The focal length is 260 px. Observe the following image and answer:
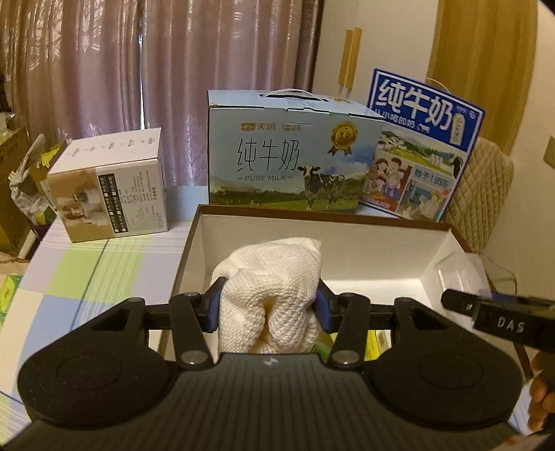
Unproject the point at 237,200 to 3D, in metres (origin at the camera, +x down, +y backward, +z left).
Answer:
(-0.031, -0.396, 0.051)

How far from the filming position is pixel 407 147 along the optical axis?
16.62 inches

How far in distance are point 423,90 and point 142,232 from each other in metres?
0.533

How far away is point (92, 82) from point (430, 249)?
1481 mm

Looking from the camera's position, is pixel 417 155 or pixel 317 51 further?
pixel 317 51

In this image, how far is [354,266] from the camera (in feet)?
1.109

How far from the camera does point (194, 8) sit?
2.763 ft

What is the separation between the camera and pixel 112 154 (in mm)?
317

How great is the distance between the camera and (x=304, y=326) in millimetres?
119

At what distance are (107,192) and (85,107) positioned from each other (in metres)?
1.143

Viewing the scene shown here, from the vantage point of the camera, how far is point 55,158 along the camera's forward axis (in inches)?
25.31

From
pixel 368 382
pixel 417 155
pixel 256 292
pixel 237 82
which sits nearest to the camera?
pixel 368 382

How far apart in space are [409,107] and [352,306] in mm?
430

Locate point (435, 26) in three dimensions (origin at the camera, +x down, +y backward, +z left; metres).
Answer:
(-0.422, -0.355, -0.357)

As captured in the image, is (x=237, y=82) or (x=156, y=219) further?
(x=237, y=82)

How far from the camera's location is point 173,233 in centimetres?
39.7

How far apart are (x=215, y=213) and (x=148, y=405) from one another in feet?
0.809

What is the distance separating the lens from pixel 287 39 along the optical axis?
969 millimetres

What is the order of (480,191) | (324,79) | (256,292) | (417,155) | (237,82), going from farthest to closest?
1. (237,82)
2. (324,79)
3. (480,191)
4. (417,155)
5. (256,292)

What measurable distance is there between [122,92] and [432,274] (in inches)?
54.20

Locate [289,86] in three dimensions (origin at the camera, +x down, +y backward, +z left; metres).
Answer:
(-0.645, -1.128, -0.090)

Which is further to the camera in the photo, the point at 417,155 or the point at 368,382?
the point at 417,155

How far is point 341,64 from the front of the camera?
0.788 metres
